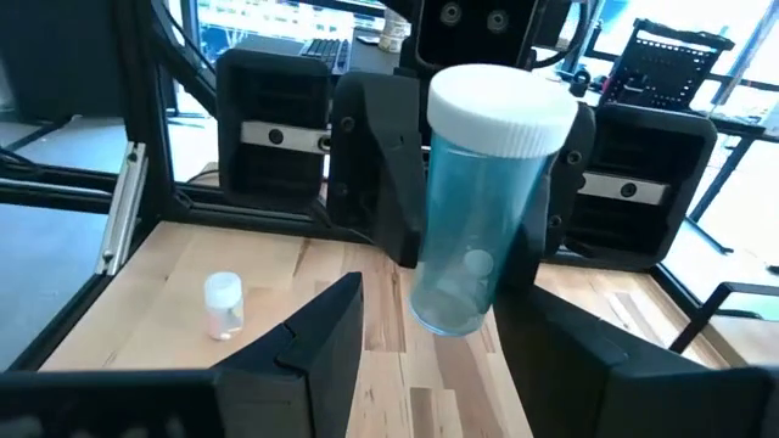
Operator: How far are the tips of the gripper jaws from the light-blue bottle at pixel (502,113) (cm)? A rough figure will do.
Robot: about 5 cm
